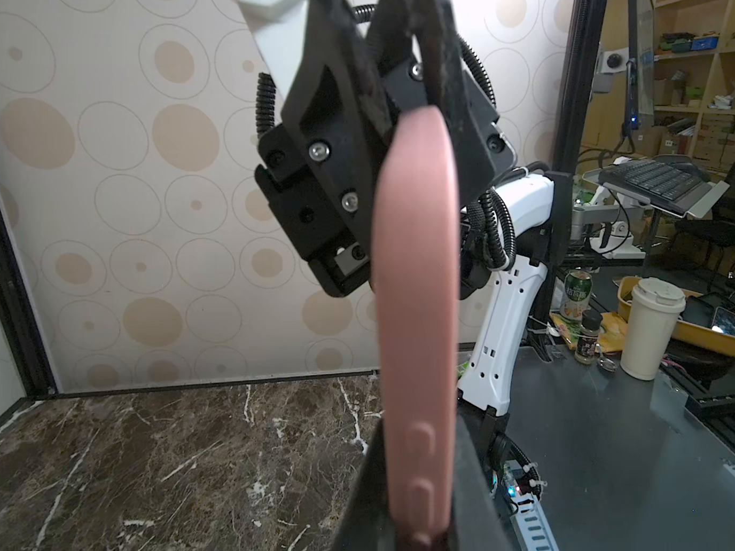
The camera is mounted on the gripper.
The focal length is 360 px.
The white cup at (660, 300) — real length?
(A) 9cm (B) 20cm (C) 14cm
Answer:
B
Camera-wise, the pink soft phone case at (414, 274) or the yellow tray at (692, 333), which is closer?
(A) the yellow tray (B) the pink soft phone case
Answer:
B
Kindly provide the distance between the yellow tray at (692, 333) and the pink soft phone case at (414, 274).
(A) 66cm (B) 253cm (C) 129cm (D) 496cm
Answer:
C
